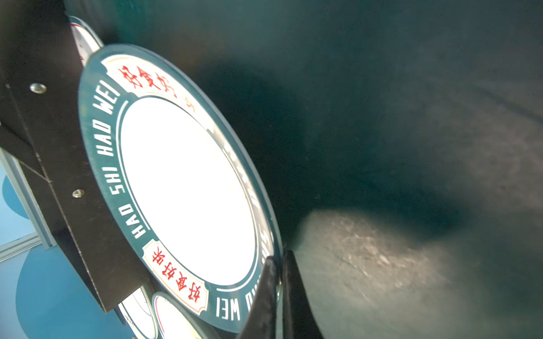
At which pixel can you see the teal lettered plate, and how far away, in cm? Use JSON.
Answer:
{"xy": [188, 191], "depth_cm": 15.1}

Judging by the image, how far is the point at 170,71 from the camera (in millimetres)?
83

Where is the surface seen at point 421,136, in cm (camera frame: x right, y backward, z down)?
(5.4, -6.9, -0.6)

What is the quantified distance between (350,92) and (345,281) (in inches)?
3.74

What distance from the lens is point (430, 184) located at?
0.072 meters

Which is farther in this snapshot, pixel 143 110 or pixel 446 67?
pixel 143 110

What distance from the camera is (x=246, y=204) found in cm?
11.7

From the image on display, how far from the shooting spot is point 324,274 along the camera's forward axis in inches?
4.47

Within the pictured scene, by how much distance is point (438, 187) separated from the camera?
71 mm

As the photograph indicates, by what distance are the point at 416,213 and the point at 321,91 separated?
0.202ft

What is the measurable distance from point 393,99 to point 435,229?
51 millimetres

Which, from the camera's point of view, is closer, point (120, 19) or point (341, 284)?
point (341, 284)

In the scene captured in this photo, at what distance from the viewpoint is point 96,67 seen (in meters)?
0.120

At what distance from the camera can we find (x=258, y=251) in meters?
0.117

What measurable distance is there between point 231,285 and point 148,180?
109 millimetres

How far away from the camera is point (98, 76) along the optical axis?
12.4 cm

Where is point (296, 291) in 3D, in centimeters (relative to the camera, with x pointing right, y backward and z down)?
(0.8, -6.4, 4.3)

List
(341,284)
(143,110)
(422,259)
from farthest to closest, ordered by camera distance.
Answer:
(143,110), (341,284), (422,259)
